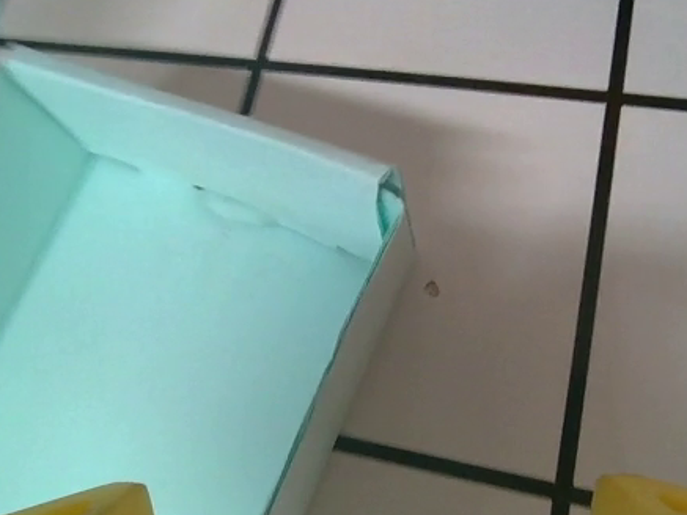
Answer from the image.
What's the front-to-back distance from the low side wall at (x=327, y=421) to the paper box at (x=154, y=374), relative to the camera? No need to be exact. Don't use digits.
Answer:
Three centimetres
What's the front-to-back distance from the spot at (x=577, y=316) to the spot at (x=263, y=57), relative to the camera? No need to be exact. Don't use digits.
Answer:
Four centimetres
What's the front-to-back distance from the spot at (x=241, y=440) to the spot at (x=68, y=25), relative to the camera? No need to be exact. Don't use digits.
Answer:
Five centimetres
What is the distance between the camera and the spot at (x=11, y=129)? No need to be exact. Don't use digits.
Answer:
Sixteen centimetres
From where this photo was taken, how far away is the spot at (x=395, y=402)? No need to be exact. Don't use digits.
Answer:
Fifteen centimetres
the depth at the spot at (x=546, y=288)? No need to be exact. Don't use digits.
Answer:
Fifteen centimetres
